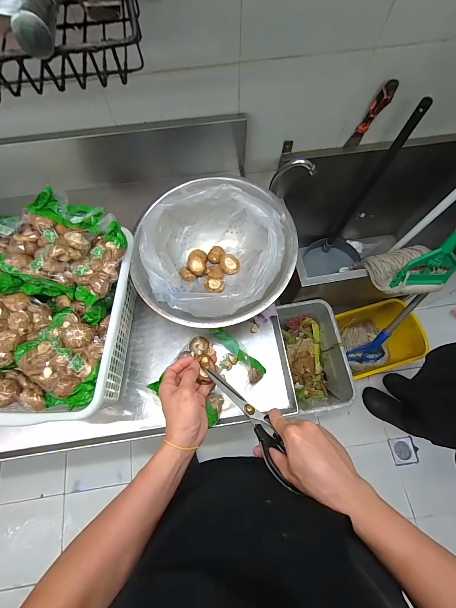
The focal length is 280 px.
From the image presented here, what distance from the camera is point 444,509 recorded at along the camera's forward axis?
3.938 feet

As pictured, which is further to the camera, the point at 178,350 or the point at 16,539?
the point at 16,539

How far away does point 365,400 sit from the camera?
135.8 centimetres

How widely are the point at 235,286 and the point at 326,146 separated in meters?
0.566

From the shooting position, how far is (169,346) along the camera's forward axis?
2.073 ft

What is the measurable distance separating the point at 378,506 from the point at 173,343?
45.3cm

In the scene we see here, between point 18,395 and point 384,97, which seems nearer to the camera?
point 18,395

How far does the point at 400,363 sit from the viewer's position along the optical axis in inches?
52.15

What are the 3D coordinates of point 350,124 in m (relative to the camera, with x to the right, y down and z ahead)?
(0.360, -0.525, 0.817)

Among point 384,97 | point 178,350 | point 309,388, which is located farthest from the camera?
point 309,388

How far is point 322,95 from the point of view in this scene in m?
0.813

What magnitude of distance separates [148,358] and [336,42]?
3.152ft

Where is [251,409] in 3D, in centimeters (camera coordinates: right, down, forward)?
(3.8, 17.2, 45.3)

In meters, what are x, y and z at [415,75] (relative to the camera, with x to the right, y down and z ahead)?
(0.477, -0.583, 0.709)

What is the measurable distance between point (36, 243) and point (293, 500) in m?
0.606

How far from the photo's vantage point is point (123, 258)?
0.538 metres

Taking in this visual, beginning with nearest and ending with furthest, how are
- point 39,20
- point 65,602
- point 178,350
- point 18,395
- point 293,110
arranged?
1. point 39,20
2. point 65,602
3. point 18,395
4. point 178,350
5. point 293,110

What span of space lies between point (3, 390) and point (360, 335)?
1.337m

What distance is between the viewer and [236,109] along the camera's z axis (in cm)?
68.5

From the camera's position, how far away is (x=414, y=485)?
4.070ft

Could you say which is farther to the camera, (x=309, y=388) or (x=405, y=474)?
(x=405, y=474)

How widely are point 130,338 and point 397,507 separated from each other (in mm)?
1392

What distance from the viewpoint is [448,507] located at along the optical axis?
1.201m
